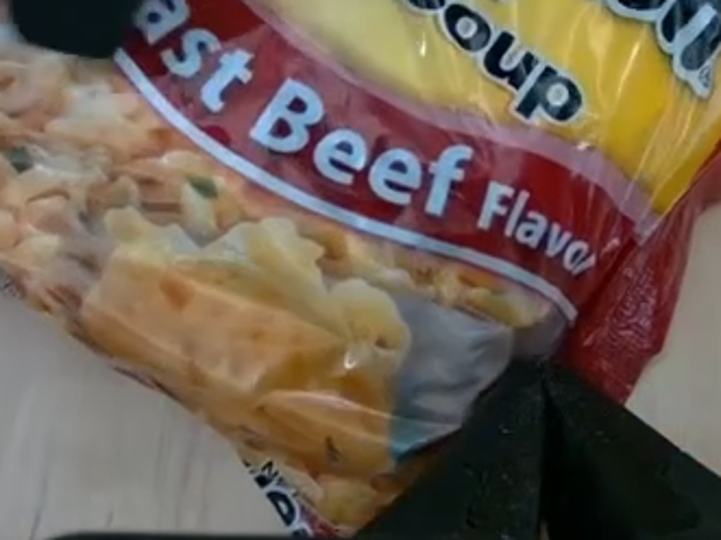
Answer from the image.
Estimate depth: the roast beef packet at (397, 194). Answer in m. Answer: 0.097 meters
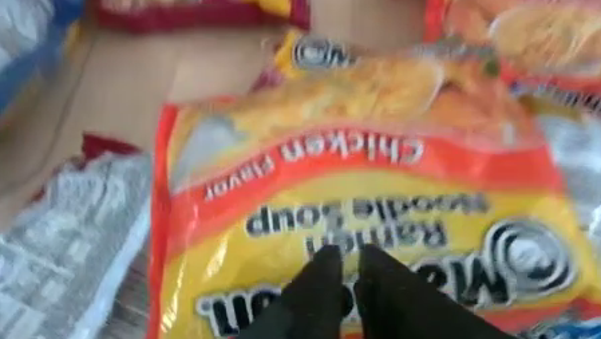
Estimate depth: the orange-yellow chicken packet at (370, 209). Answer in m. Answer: 0.126 meters
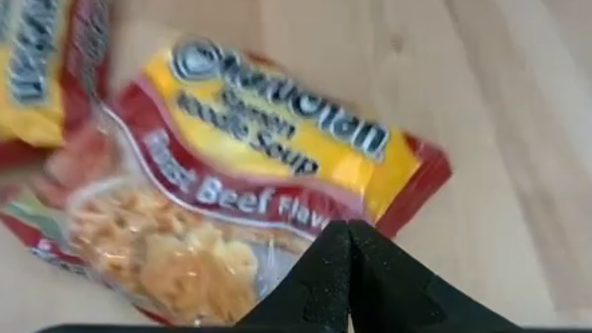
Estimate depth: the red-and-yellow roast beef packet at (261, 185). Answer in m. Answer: 0.153 meters
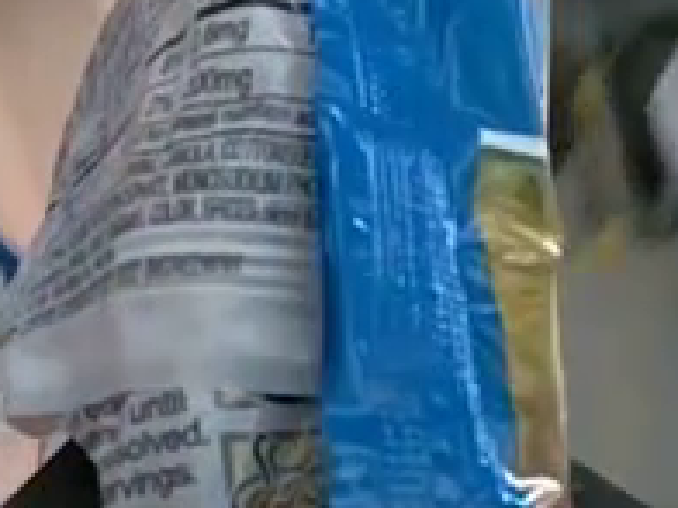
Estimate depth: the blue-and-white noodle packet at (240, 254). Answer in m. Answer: 0.078 meters
